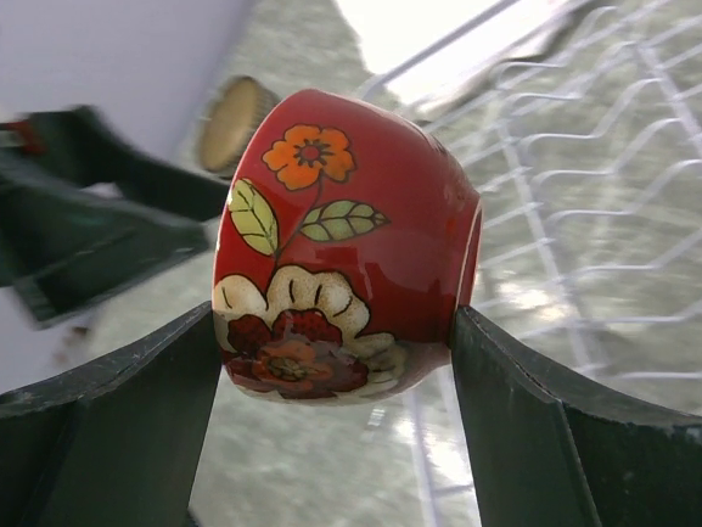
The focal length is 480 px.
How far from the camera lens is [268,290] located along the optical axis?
0.127 meters

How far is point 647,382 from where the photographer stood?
0.966 ft

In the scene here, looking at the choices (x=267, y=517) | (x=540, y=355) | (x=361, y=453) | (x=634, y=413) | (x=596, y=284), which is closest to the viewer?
(x=634, y=413)

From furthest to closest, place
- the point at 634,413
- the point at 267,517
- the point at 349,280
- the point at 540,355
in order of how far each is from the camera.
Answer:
1. the point at 267,517
2. the point at 349,280
3. the point at 540,355
4. the point at 634,413

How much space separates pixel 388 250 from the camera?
0.423 feet

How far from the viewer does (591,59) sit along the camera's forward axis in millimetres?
374

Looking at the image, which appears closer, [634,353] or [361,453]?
[634,353]

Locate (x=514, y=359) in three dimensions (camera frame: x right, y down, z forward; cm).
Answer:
(3.3, 2.0, 9.8)

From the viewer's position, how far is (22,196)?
203 mm

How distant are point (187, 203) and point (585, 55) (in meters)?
0.329

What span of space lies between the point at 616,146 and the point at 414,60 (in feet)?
0.638

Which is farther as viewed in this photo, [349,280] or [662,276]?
[662,276]

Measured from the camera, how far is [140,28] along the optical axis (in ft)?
2.217

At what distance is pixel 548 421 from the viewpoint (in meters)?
0.073

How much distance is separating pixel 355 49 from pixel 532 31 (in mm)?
223

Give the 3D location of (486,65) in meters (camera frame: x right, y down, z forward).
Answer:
(0.115, -0.170, 0.404)

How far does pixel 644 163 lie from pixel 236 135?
368 millimetres

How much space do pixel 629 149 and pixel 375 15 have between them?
290mm

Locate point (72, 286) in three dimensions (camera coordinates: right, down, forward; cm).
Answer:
(-12.8, 1.1, 21.9)

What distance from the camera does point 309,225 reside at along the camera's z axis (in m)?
0.126

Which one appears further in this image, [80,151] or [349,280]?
[80,151]

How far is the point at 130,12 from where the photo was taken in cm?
66.0

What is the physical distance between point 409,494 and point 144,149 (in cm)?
63.1
